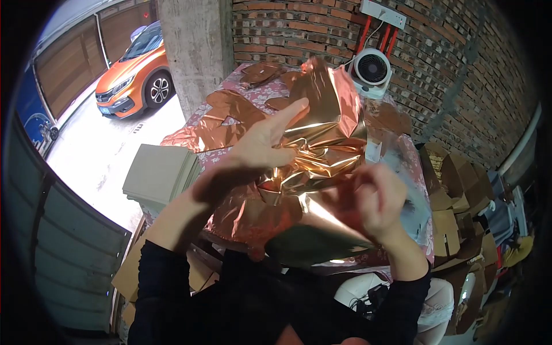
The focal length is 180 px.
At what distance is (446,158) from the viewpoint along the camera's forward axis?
3.399 ft

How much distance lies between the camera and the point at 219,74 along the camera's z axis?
100.4 centimetres

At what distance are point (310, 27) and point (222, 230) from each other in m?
1.072

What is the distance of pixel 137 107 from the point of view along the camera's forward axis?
6.450ft

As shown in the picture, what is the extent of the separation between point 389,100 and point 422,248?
0.850m

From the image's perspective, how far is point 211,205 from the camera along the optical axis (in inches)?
9.67

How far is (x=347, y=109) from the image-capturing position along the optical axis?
0.809ft

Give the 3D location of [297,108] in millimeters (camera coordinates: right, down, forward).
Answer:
(27, -83, 243)

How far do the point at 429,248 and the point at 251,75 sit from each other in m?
1.141

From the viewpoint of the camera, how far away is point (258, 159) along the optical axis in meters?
0.212

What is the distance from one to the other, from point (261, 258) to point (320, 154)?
11.15 inches

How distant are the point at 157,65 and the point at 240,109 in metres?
2.478

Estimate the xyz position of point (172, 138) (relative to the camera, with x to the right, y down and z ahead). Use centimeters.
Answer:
(-39.3, -10.5, 56.5)

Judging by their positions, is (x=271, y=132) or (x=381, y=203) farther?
(x=271, y=132)

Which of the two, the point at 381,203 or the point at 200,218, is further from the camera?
the point at 200,218

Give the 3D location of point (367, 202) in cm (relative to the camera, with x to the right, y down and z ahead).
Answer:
(9.7, 3.9, 17.2)

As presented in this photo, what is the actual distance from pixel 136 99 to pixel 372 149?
9.738ft

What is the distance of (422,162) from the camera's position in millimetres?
978

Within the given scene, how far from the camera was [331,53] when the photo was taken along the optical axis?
34.35 inches

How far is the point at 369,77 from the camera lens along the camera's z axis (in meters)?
0.769
